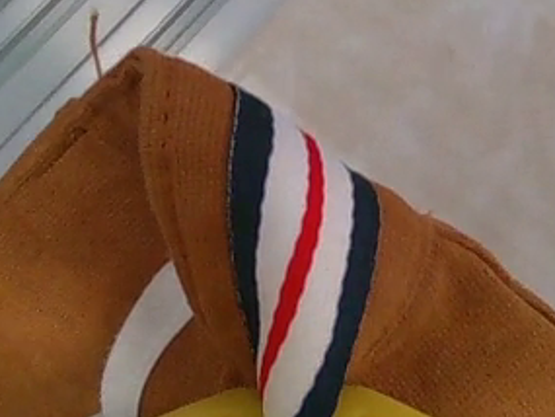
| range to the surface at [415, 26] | 23.2 centimetres |
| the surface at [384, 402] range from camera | 8.7 centimetres |
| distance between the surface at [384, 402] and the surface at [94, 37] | 19.9 centimetres |
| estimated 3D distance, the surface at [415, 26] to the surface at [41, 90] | 12.4 centimetres |
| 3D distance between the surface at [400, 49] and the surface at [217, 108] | 15.6 centimetres |
